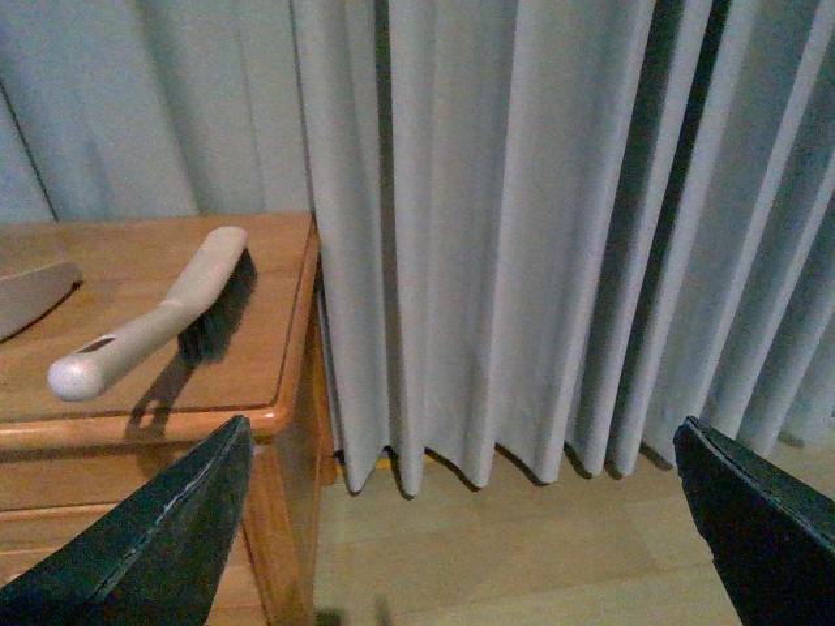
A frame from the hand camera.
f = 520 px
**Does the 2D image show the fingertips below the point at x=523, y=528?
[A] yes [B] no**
B

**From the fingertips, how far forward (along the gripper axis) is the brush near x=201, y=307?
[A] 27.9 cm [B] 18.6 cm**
A

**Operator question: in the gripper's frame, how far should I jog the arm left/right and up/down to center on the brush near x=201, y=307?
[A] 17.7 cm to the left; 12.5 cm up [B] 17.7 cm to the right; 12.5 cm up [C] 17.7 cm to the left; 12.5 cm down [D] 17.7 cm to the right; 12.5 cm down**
C

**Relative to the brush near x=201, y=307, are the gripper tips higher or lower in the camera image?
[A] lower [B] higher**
A

